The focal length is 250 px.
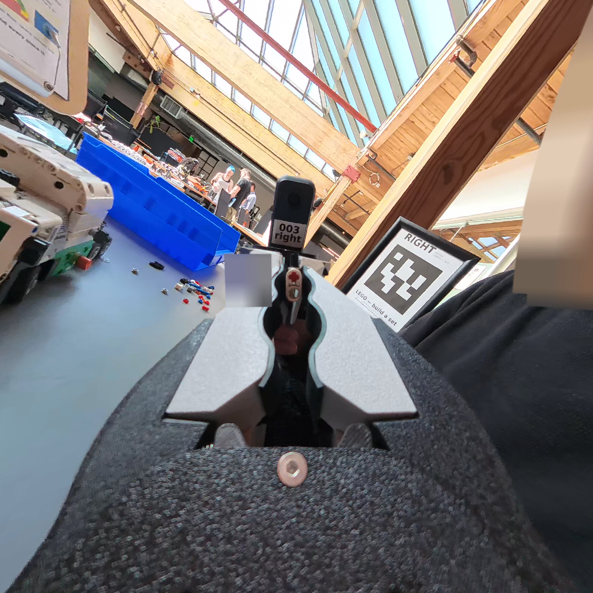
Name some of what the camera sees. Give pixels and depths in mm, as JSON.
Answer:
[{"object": "small light-grey beam", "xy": [293, 290], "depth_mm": 127}, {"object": "white Lego truck", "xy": [41, 218], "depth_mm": 153}, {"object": "grey table", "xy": [80, 353], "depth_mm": 179}, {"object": "blue bin", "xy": [166, 218], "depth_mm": 464}]

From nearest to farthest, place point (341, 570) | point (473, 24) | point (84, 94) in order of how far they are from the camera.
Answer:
point (341, 570)
point (84, 94)
point (473, 24)

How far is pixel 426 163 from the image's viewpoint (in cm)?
82.3

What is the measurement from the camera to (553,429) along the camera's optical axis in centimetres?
18.9

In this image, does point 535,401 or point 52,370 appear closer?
point 52,370

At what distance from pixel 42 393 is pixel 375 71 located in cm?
597.7

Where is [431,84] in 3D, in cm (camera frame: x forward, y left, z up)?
(265.1, -143.3, 225.9)

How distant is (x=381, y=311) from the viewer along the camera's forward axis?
27.83 inches

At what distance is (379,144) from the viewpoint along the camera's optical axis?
419.8 centimetres

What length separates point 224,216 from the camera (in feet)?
11.02

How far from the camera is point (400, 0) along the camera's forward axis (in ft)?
10.62

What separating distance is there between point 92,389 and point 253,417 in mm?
153

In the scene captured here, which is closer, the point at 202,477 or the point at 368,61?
the point at 202,477

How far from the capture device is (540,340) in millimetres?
230

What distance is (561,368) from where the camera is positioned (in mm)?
205

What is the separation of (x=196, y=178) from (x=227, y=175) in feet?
5.79

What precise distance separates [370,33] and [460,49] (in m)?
2.76

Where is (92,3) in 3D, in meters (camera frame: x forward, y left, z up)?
(4.952, 4.066, 5.825)
